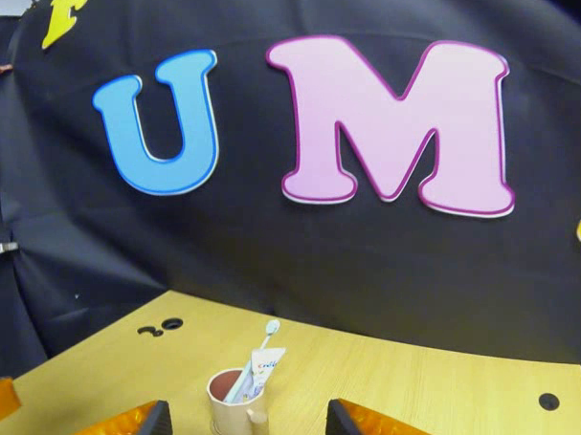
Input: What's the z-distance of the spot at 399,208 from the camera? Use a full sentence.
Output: The estimated depth of the spot at 399,208 from the camera is 0.45m.
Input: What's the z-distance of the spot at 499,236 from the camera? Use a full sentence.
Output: The estimated depth of the spot at 499,236 from the camera is 0.40m.
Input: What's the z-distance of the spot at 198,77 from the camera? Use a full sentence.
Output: The estimated depth of the spot at 198,77 from the camera is 0.46m.
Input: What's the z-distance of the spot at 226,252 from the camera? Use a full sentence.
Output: The estimated depth of the spot at 226,252 from the camera is 0.62m.
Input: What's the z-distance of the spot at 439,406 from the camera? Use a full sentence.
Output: The estimated depth of the spot at 439,406 from the camera is 0.36m.
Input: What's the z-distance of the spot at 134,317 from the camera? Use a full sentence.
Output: The estimated depth of the spot at 134,317 from the camera is 0.67m.
